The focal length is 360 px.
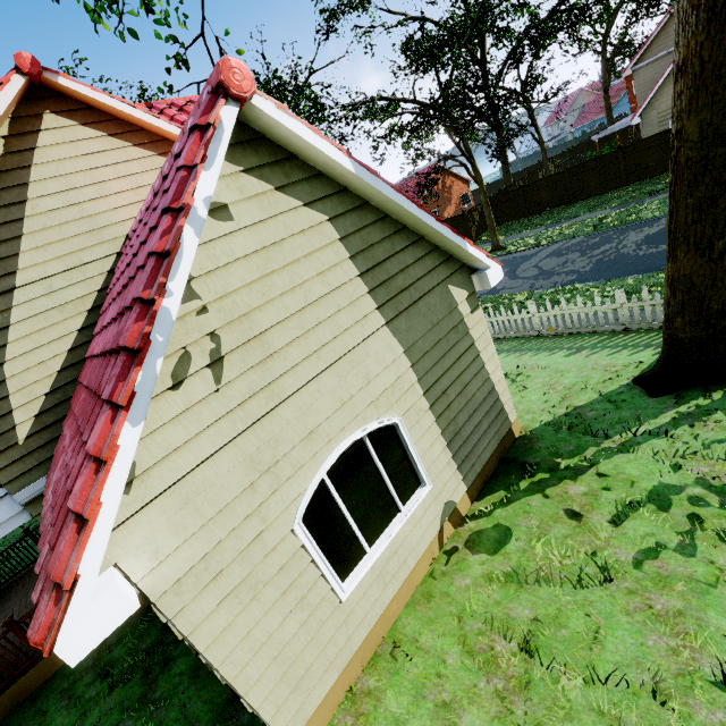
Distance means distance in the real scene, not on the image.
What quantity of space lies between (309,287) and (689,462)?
19.5 ft

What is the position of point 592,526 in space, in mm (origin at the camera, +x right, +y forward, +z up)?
(3080, 4867, -2198)

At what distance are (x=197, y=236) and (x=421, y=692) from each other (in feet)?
17.8

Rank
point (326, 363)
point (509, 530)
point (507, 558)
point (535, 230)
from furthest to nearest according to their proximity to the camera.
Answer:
point (535, 230), point (509, 530), point (507, 558), point (326, 363)

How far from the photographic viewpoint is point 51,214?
6527 mm

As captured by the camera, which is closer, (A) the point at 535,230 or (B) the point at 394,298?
(B) the point at 394,298

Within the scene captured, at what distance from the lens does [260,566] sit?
149 inches

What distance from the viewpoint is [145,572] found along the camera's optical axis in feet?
10.2

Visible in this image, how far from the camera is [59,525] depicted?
10.1 ft

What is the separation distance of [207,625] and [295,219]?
4206 millimetres

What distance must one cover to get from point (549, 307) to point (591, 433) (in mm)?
4756

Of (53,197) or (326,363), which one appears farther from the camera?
(53,197)

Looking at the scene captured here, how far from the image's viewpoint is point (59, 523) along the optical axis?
310 centimetres

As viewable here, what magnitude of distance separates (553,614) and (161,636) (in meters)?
6.67

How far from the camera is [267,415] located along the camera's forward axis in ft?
12.6

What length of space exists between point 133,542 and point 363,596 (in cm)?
292

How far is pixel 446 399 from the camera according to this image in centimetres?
578

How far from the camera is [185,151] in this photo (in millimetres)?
3270

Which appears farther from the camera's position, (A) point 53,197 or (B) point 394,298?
(A) point 53,197

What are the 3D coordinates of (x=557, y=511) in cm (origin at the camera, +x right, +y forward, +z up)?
(293, 546, -223)

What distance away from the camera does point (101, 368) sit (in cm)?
380

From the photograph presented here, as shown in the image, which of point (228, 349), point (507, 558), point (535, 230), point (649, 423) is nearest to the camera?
point (228, 349)

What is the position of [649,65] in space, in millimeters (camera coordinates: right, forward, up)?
(20022, 25375, 20815)
